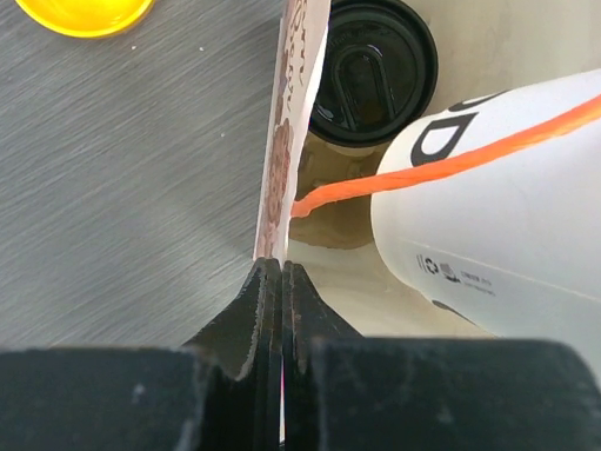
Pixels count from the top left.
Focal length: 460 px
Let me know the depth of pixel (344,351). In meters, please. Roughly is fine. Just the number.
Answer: 0.03
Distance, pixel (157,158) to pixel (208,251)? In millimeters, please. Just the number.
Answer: 91
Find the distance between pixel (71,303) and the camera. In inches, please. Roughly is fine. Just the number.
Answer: 16
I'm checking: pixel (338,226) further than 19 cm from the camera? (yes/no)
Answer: yes
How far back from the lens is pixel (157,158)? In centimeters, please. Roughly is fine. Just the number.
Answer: 39
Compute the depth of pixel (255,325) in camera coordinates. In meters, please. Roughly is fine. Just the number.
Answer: 0.09
